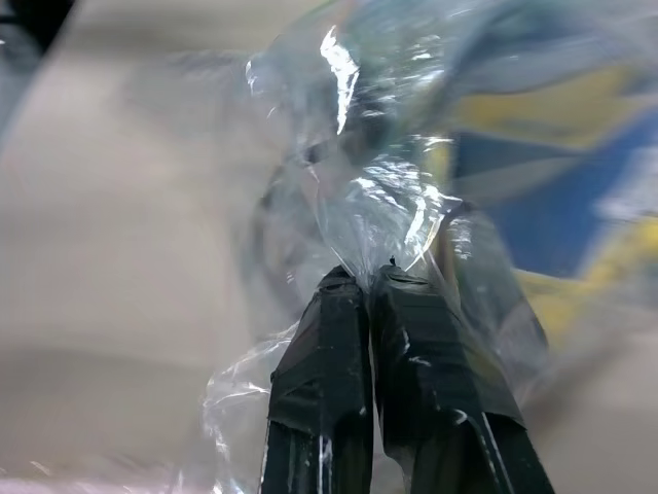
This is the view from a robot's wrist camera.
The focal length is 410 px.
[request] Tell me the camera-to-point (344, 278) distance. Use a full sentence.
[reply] The camera sees point (344, 278) at a depth of 3.5 inches.
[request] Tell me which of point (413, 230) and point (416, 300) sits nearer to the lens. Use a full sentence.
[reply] Point (413, 230) and point (416, 300) differ in depth, and the closer of them is point (416, 300).
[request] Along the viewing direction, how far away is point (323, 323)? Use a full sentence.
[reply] From the viewpoint of this photo, point (323, 323) is 2.7 inches away.
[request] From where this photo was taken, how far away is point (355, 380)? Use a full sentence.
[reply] The estimated depth of point (355, 380) from the camera is 2.3 inches.
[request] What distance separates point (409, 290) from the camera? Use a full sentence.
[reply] Point (409, 290) lies at roughly 3.0 inches from the camera.
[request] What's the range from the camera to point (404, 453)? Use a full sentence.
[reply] Seen from the camera, point (404, 453) lies at a depth of 2.5 inches.
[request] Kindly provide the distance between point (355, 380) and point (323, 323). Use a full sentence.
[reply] The real-world distance between point (355, 380) and point (323, 323) is approximately 0.5 inches.
